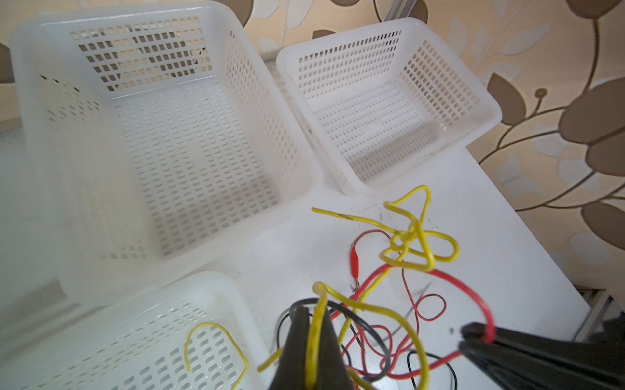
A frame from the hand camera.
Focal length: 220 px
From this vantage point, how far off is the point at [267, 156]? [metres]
~0.362 m
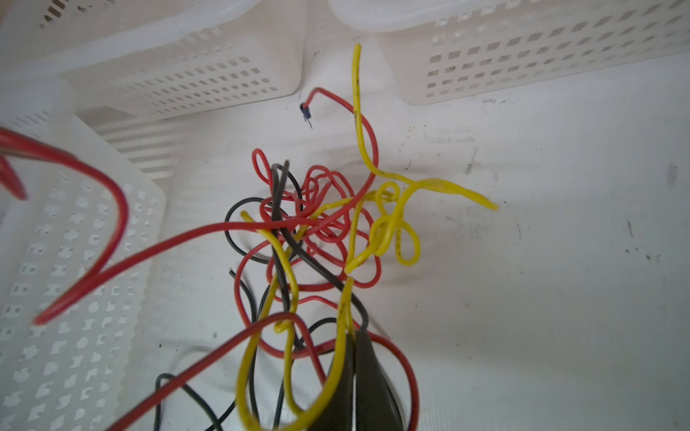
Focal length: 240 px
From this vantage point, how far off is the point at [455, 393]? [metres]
~0.146 m
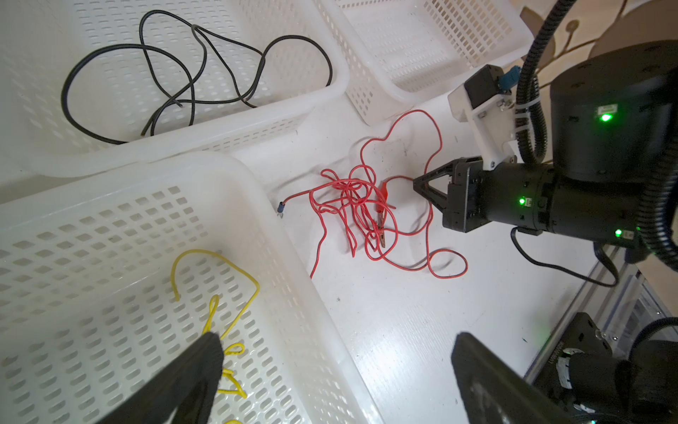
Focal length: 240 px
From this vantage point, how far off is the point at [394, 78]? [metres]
~0.413 m
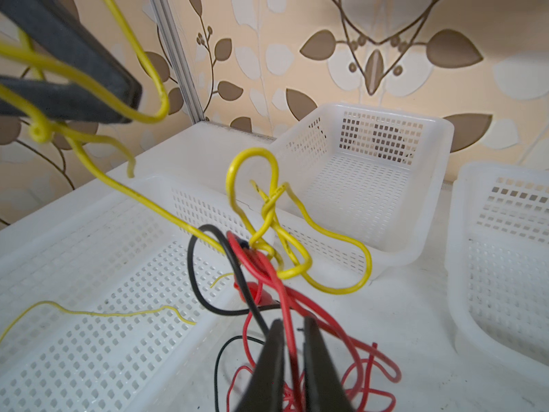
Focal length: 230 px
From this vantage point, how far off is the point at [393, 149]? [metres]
~0.470 m
